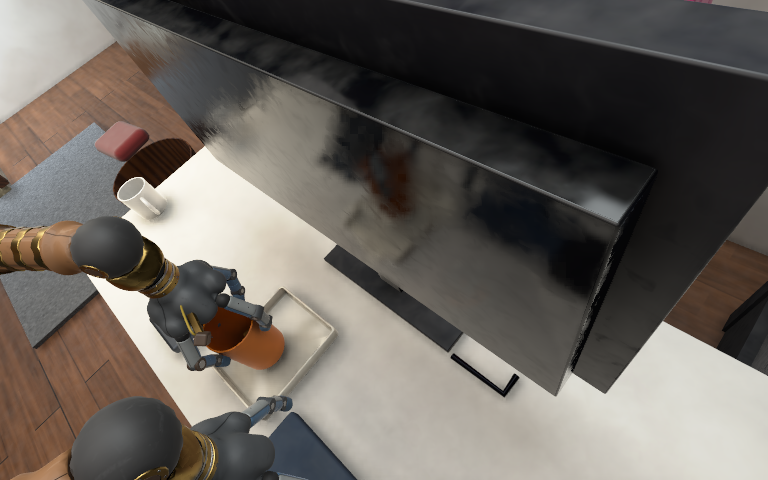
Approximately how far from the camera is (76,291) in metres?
2.159

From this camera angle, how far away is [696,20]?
177 mm

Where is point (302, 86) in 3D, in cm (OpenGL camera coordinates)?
(-6.2, 11.6, -31.5)

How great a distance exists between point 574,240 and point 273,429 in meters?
0.741

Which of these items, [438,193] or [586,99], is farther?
[438,193]

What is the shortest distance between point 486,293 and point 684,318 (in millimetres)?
1384

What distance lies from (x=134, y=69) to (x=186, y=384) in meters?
3.494

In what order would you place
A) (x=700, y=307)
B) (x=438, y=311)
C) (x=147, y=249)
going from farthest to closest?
1. (x=700, y=307)
2. (x=147, y=249)
3. (x=438, y=311)

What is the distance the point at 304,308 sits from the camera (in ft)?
2.982

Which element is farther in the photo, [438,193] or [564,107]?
[438,193]

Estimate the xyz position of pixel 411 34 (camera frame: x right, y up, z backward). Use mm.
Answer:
(17, 130, -264)

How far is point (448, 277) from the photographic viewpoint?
1.351 feet

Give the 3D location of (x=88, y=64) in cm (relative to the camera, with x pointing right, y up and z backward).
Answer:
(-265.6, 157.7, -373.5)

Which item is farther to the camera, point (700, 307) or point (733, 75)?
point (700, 307)

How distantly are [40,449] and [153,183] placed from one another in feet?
4.247

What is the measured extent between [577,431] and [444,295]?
0.394 m

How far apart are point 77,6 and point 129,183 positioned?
3.536m

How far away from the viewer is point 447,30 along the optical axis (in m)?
0.241

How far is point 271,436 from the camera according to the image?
2.473ft

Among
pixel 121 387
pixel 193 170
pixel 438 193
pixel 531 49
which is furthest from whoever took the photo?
pixel 121 387

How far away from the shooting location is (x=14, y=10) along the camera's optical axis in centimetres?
328.2

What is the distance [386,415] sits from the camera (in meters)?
0.751

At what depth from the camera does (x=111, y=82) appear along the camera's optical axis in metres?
3.424
